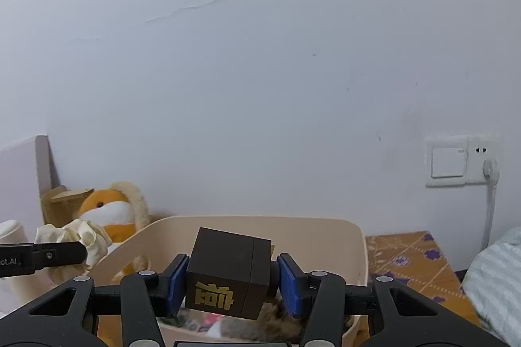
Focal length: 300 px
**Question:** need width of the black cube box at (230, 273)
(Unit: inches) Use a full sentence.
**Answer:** The black cube box at (230, 273) is approximately 1.4 inches in width.

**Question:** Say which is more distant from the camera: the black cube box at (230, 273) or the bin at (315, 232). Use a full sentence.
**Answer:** Depth comparison of the black cube box at (230, 273) and the bin at (315, 232): the farther is the bin.

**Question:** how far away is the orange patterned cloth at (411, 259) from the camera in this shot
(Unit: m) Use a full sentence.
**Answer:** The camera sees the orange patterned cloth at (411, 259) at a depth of 0.413 metres.

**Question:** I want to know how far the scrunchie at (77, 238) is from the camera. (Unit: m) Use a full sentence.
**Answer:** The scrunchie at (77, 238) lies at roughly 0.249 metres from the camera.

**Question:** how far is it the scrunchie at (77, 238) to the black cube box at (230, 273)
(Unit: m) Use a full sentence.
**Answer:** A string stretched from the scrunchie at (77, 238) to the black cube box at (230, 273) would measure 0.195 metres.

